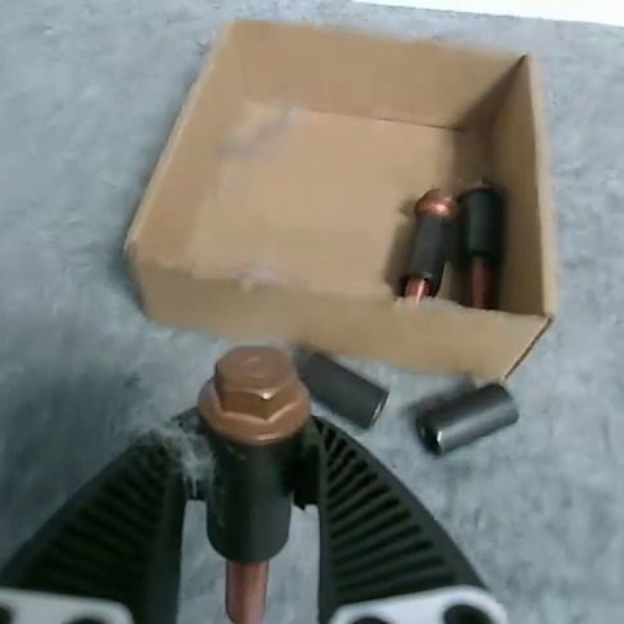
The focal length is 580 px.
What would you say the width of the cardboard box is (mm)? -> 155 mm.
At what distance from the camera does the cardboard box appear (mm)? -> 226 mm.
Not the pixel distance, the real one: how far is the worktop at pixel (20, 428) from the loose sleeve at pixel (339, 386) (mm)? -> 125 mm.
